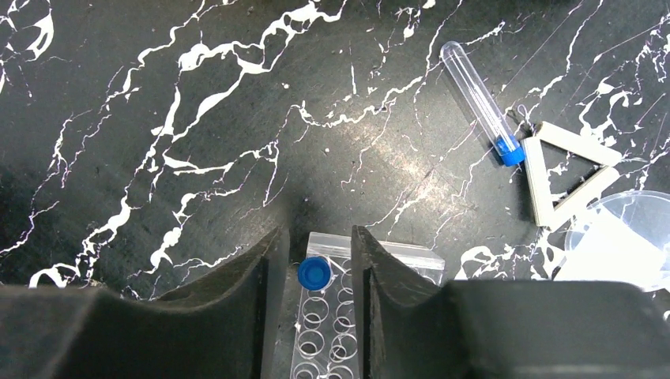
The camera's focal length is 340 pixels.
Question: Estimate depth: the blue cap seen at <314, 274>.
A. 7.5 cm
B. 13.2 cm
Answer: B.

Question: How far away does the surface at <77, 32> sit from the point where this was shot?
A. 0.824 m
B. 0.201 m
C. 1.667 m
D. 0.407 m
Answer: B.

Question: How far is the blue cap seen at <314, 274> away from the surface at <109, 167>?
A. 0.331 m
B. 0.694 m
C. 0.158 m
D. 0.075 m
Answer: C.

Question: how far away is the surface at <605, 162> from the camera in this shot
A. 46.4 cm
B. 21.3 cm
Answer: B.

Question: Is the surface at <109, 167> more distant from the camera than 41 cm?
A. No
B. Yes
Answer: A.

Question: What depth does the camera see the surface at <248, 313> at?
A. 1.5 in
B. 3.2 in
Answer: B.

